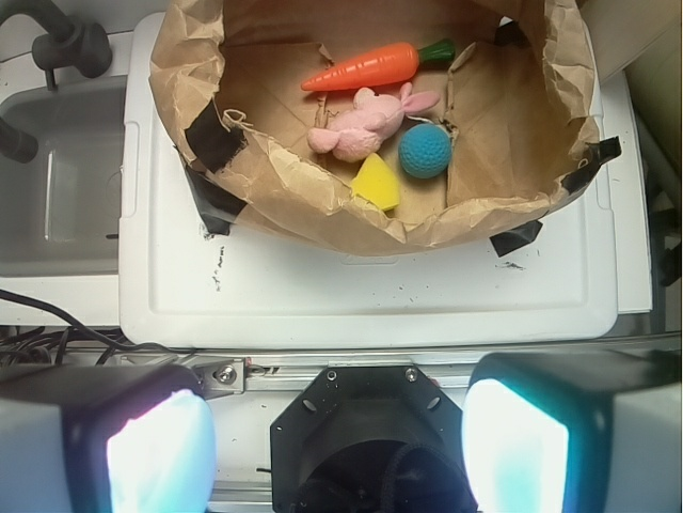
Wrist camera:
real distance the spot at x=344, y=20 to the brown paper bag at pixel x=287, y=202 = 20.5 centimetres.
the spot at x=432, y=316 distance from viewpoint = 27.9 centimetres.
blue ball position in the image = x=424, y=151
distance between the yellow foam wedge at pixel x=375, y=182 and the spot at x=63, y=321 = 29.1 centimetres.
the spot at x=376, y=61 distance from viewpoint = 26.9 centimetres.
